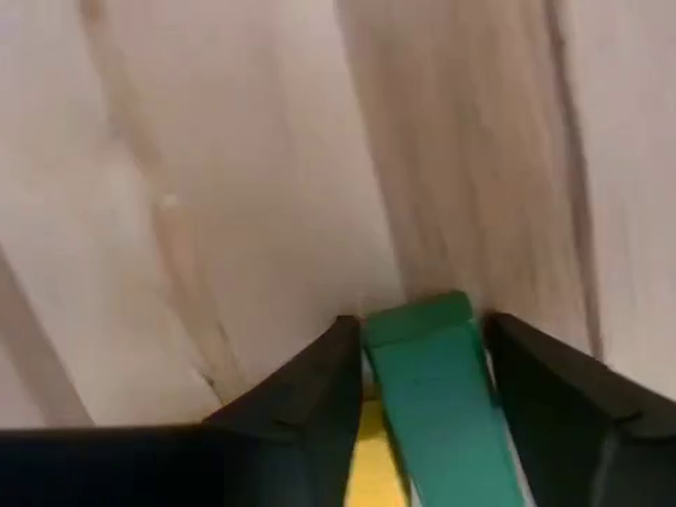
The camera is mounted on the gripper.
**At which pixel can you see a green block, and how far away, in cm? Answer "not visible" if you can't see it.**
(434, 402), 9 centimeters

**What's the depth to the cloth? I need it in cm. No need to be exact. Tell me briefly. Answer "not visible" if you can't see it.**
not visible

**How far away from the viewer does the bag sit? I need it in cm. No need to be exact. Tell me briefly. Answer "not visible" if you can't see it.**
not visible

